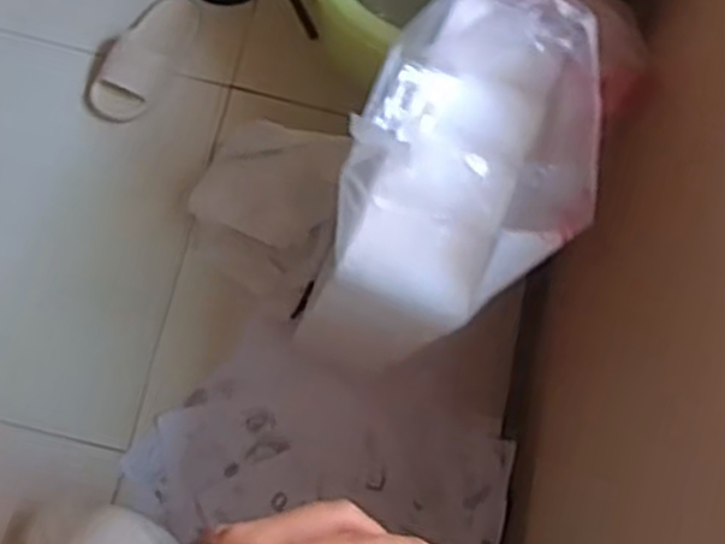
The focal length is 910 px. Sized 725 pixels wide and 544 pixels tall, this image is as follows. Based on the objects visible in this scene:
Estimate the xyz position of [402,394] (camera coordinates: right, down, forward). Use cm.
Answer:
(5.8, 18.5, 141.8)

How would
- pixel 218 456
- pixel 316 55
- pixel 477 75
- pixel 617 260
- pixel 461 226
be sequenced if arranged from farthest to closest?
pixel 316 55
pixel 218 456
pixel 617 260
pixel 477 75
pixel 461 226

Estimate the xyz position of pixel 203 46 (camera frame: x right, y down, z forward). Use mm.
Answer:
(-273, -386, 1517)

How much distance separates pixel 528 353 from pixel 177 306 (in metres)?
0.546

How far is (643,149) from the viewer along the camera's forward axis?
1135 millimetres

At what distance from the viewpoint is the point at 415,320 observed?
89.7cm

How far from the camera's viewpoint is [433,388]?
4.652 feet

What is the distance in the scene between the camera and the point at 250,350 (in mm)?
1412

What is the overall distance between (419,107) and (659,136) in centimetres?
34.8

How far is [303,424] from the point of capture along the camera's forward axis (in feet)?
4.616

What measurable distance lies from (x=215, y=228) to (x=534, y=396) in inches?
21.68

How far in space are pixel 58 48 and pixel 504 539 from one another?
1183 millimetres

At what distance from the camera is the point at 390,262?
0.860 meters

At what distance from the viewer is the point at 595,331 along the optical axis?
3.907 feet

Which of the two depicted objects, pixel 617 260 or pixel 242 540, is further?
pixel 617 260

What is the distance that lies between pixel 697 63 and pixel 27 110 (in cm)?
121.2

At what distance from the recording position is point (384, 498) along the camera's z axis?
1396 millimetres

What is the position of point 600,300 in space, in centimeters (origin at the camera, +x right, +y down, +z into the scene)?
(30.4, 3.4, 119.9)

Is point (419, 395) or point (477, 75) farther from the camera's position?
point (419, 395)

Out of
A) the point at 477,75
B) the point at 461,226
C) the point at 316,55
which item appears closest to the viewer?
the point at 461,226

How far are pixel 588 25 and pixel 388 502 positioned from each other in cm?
79.3

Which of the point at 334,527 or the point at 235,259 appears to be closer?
the point at 334,527

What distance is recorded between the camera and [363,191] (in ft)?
2.789
